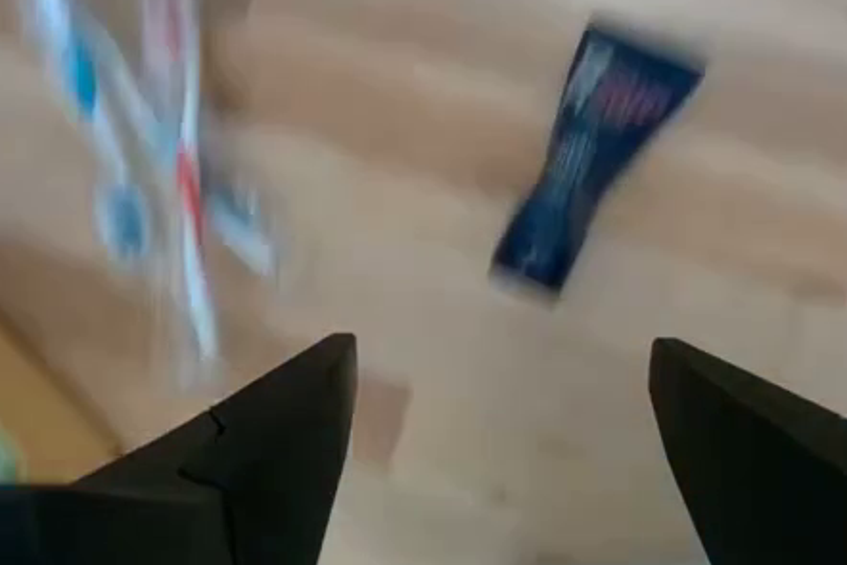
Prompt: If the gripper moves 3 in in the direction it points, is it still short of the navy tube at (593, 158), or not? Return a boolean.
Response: True

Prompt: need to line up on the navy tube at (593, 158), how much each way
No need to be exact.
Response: 2 in to the right, 0 in up.

